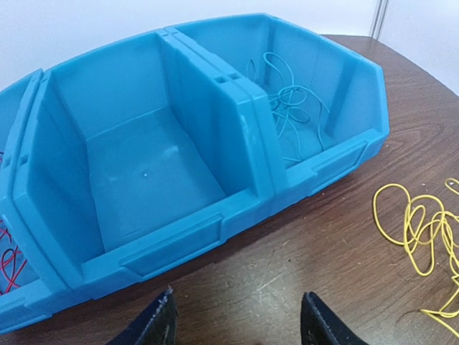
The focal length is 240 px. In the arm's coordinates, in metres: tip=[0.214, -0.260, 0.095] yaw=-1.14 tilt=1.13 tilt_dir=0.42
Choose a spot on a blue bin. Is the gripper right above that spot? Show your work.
Blue bin: at (150, 154)
Where the gripper would land: (235, 325)
Offset right in the image ≈ -0.097 m
Offset up in the image ≈ 0.172 m
Image right, in the arm's axes = (cos(yaw), sin(yaw)) = (cos(-1.14), sin(-1.14)) = (0.418, -0.909)
Image up, in the arm's axes = (-sin(yaw), cos(yaw)) = (0.909, 0.418)
Move = offset right × image right + offset up × image up = -0.097 × (0.418, -0.909) + 0.172 × (0.909, 0.418) = (0.116, 0.160) m
Target = tip + move = (0.214, -0.260) + (0.116, 0.160) = (0.330, -0.100) m
Distance to move = √(0.116² + 0.160²) = 0.198 m
Lined up (within 0.02 m)? 0.198 ≥ 0.02, so no
